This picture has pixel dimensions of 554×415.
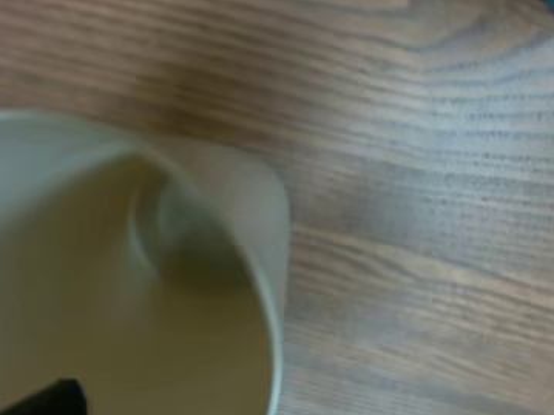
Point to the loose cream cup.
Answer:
(56, 304)

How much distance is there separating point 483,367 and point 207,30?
225 millimetres

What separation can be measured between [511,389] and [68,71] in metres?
0.28

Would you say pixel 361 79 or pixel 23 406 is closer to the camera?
pixel 23 406

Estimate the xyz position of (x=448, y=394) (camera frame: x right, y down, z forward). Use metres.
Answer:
(0.094, 0.102, 0.262)

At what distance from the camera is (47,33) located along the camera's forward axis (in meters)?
0.26

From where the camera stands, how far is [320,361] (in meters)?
0.27

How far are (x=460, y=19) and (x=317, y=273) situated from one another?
0.473 ft

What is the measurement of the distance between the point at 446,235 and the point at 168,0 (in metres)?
0.18

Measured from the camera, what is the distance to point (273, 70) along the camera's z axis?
0.25 meters

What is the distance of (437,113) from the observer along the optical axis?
0.795ft

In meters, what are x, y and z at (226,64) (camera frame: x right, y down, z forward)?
(-0.024, -0.070, 0.251)

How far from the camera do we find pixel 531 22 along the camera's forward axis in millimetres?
232

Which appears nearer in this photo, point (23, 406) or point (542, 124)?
point (23, 406)

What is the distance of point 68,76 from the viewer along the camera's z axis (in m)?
0.26

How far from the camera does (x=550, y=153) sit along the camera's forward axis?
23.9 cm

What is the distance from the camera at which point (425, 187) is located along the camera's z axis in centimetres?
24.8
